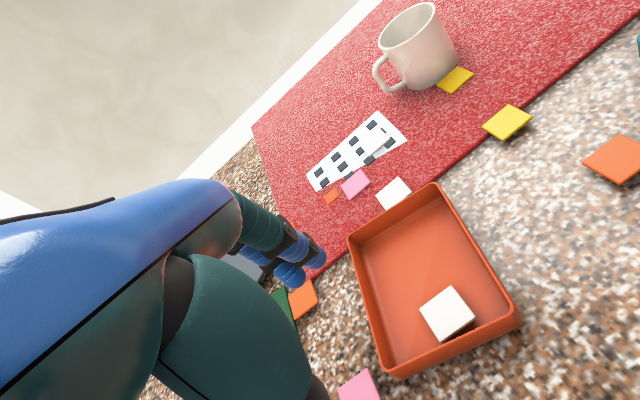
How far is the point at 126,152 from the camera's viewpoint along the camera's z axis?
11.190 ft

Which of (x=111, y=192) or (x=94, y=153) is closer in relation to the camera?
(x=94, y=153)

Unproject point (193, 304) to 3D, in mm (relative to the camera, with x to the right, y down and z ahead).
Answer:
(-27, 22, 79)

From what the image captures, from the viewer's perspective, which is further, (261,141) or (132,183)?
(132,183)

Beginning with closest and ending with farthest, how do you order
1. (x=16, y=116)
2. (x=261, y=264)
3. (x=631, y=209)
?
(x=261, y=264)
(x=631, y=209)
(x=16, y=116)

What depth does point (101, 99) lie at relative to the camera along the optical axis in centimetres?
311.3

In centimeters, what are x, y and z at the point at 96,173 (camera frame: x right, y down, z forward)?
(-206.9, -24.5, 344.0)

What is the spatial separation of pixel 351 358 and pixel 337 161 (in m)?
0.34

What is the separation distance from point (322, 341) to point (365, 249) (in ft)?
0.43

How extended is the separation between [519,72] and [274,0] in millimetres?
3022

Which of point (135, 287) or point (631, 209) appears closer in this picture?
point (135, 287)

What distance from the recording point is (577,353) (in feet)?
1.01

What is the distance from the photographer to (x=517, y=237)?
39.1 centimetres

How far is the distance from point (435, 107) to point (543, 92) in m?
0.15

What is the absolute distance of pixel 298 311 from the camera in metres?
0.51

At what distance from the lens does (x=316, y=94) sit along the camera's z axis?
86.9 cm

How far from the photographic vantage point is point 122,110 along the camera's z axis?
320.5 cm

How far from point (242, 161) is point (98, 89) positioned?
2.80 metres

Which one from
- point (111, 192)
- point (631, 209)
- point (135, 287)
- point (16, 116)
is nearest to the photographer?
point (135, 287)

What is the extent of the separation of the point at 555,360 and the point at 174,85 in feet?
11.26

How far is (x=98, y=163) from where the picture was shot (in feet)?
11.14

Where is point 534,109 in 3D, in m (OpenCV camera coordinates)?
(0.270, -0.114, 0.468)

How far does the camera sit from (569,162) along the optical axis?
0.40 m
